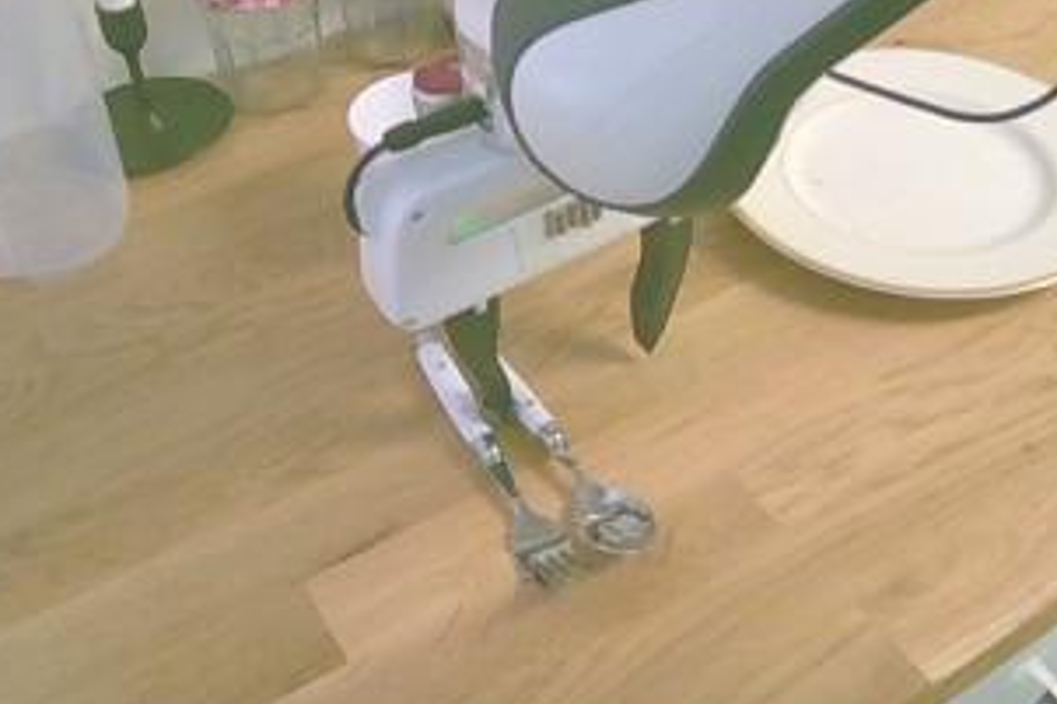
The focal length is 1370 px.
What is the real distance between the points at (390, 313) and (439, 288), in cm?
2.3
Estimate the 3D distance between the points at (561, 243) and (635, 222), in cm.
4.1
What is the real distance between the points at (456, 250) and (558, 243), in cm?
5.4
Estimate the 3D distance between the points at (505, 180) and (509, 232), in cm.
2.9
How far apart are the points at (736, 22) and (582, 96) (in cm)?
5.4
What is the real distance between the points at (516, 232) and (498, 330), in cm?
6.2
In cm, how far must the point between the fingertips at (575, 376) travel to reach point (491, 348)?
7.8
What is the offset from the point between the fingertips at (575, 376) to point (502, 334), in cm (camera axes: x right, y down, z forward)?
-3.2, -2.9, -6.6
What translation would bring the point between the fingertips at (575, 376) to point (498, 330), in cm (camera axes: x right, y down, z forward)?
-3.3, -3.1, -6.9
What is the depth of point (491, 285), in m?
0.608
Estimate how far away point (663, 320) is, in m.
0.706
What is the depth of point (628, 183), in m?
0.423
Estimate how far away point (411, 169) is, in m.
0.562
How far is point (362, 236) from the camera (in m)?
0.582
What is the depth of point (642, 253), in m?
0.681
